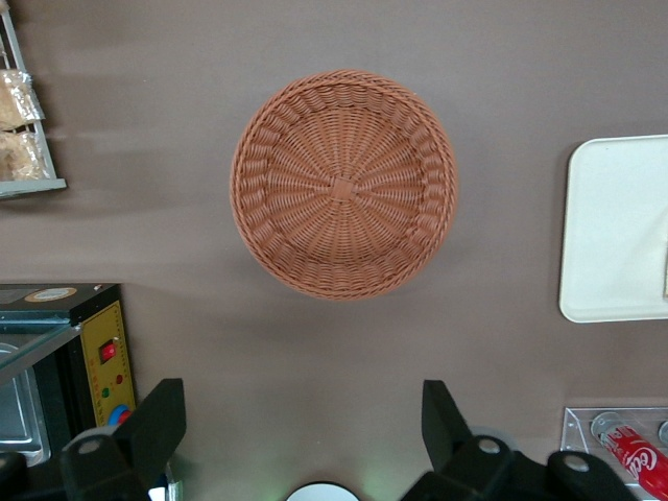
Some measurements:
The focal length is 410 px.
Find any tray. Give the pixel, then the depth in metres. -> (x=615, y=231), 0.575 m
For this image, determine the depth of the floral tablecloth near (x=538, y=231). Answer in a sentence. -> I can't spot any floral tablecloth.
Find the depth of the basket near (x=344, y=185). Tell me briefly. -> Close to 0.561 m.
